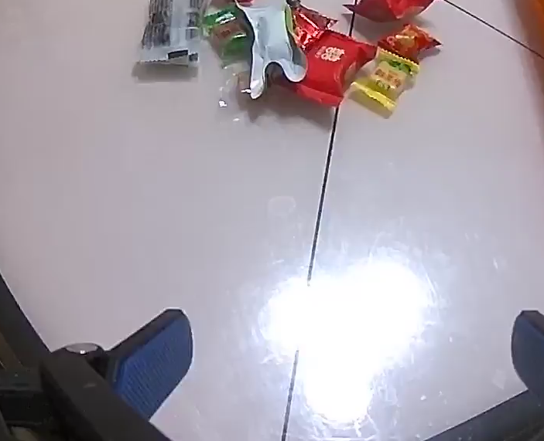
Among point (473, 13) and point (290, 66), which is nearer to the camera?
point (290, 66)

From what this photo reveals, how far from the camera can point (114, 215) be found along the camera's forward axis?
13.49 inches

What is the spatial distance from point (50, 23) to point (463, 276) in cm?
36.5

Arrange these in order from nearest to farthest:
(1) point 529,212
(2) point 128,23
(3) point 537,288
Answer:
(3) point 537,288, (1) point 529,212, (2) point 128,23

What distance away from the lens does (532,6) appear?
0.454 m

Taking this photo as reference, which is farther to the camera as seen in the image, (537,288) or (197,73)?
(197,73)

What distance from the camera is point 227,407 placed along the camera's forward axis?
0.289 metres

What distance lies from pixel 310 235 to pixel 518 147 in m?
0.163

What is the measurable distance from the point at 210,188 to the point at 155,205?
0.118ft

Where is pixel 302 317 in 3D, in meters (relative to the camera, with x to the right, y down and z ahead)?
(0.016, 0.053, 0.314)

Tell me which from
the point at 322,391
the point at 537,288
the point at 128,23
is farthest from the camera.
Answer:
the point at 128,23

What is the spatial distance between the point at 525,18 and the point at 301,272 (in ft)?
1.015

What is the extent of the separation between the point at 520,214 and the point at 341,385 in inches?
6.36

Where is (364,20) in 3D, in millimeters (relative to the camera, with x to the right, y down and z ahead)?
(70, -158, 432)

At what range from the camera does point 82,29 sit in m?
0.423

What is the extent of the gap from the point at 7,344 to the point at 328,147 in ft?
0.767

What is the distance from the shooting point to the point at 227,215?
0.344 metres

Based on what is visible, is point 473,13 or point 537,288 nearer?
point 537,288

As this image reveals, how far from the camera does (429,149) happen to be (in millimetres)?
371

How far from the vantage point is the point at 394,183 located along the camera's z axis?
1.171 feet

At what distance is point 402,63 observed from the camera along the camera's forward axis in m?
0.390

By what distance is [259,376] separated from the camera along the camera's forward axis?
298 mm

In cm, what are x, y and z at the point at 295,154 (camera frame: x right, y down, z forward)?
(1.5, -4.2, 36.6)
